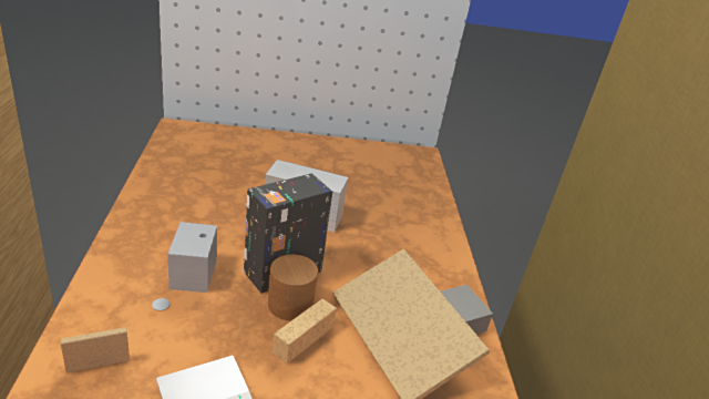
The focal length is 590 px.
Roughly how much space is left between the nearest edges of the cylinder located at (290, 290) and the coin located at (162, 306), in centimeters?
approx. 11 cm

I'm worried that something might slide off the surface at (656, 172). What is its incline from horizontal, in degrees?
approx. 90 degrees

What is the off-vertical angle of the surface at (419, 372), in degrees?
approx. 63 degrees

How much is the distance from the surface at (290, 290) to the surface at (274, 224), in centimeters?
approx. 8 cm

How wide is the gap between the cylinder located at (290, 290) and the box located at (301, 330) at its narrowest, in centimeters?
approx. 1 cm

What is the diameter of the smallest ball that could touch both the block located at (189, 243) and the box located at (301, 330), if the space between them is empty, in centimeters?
approx. 12 cm

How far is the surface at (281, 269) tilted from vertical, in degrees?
approx. 90 degrees

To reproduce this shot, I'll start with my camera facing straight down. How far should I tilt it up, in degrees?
approx. 57 degrees

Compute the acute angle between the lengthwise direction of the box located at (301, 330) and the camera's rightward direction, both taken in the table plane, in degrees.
approx. 52 degrees

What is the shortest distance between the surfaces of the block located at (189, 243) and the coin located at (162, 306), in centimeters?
approx. 2 cm

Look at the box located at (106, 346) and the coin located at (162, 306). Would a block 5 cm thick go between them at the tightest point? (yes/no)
yes

